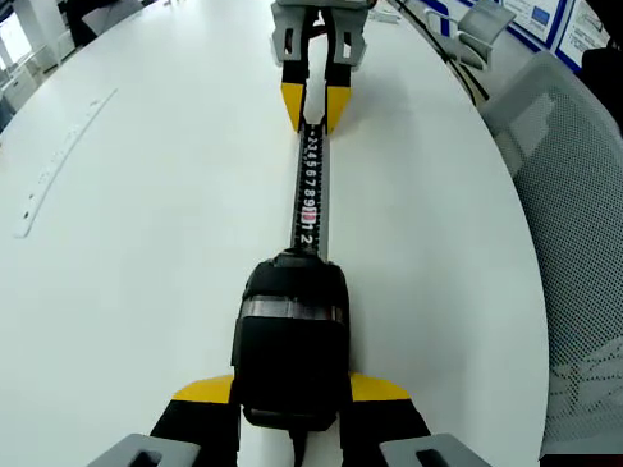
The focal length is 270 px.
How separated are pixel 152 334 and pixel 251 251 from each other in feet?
0.324

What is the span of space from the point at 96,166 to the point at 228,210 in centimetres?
20.3

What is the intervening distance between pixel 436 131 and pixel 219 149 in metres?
0.243

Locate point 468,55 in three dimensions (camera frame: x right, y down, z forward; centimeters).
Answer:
(112.0, -127.0, 136.0)

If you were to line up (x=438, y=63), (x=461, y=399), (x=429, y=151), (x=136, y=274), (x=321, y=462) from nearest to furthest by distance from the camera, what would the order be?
(x=321, y=462)
(x=461, y=399)
(x=136, y=274)
(x=429, y=151)
(x=438, y=63)

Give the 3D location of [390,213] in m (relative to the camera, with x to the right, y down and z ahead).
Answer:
(0.066, -0.018, 0.219)

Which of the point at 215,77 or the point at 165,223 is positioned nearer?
the point at 165,223

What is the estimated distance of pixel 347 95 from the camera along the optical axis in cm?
22.5

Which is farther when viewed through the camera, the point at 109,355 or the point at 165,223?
the point at 165,223

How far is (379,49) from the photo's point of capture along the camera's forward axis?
39.3cm

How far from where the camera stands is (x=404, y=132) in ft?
0.892

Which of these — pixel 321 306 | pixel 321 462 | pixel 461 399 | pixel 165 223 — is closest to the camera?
pixel 321 306

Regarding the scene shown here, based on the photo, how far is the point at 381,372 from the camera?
0.161 m

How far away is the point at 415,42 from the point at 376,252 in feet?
1.653

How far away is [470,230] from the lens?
0.216m

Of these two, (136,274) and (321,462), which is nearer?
(321,462)

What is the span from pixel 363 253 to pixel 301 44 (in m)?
0.196

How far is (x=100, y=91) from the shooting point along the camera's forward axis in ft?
1.143

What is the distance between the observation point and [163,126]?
27.3 cm

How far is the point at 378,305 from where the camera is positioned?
7.20 inches

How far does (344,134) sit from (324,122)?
0.081ft

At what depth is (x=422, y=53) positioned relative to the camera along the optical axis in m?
0.406

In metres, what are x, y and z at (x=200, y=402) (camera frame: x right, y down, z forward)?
(-0.039, 0.060, 0.077)
